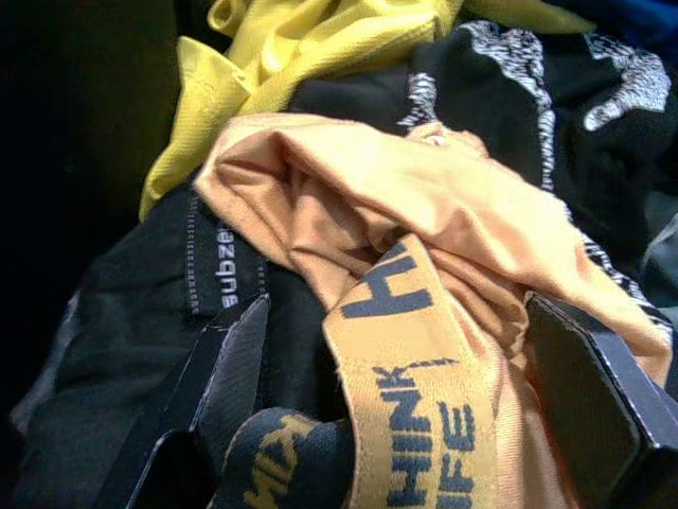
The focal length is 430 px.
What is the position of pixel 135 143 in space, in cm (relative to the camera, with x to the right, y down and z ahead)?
(-9.4, -5.1, 19.5)

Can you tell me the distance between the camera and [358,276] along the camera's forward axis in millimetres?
119

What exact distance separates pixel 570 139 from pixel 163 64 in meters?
0.183

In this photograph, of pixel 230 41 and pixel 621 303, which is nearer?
pixel 621 303

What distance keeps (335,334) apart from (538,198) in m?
0.083

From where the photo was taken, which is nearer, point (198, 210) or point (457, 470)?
point (457, 470)

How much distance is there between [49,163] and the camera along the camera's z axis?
0.532ft

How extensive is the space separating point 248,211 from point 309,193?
0.058ft

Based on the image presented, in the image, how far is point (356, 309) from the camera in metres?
0.091

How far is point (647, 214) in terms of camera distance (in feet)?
0.707

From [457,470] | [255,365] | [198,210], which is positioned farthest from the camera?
[198,210]

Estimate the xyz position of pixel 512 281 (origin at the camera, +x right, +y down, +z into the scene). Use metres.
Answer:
(0.045, 0.007, 0.115)

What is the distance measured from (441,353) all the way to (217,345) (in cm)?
4.2

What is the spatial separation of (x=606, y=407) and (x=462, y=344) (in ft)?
0.083

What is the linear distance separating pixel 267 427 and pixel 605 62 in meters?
0.214

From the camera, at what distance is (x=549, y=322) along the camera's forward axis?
9.3 centimetres

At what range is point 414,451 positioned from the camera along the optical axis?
67mm

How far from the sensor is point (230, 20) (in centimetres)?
22.6

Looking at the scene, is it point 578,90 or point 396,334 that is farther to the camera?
point 578,90

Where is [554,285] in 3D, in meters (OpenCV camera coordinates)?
(0.055, 0.008, 0.111)

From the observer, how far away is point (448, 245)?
0.386 ft

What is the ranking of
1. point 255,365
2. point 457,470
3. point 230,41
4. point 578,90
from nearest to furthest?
point 457,470 < point 255,365 < point 578,90 < point 230,41

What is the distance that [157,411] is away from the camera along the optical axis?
6.9 centimetres
